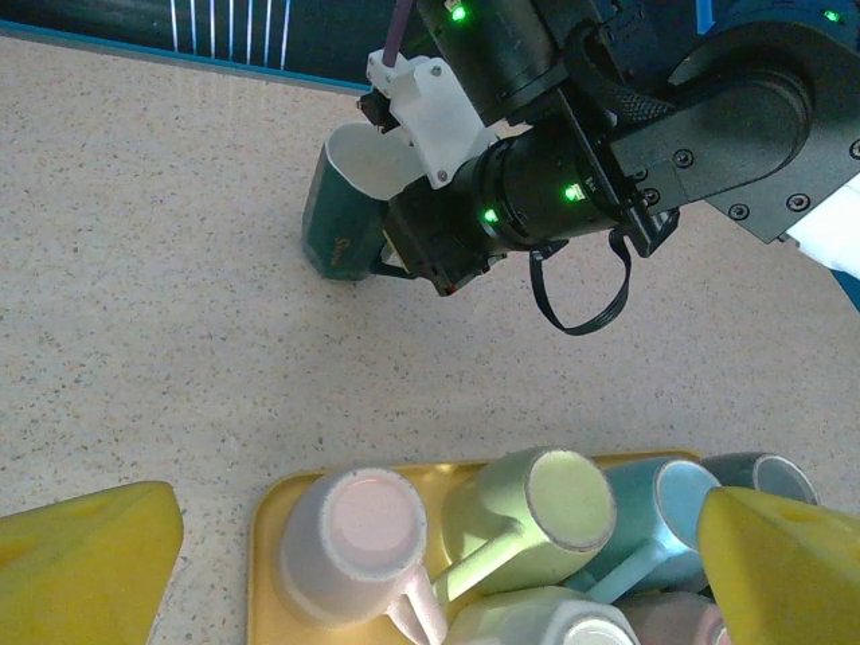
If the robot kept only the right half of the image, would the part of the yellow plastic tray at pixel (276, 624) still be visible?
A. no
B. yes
A

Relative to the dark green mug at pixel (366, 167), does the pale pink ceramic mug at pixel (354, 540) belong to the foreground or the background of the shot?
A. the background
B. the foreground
B

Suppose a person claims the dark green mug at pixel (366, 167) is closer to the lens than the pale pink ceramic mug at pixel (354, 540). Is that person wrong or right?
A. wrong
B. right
A

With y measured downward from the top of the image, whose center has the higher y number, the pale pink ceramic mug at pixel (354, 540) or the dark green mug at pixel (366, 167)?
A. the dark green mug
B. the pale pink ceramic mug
B

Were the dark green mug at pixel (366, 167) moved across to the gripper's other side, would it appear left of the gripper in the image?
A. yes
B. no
B

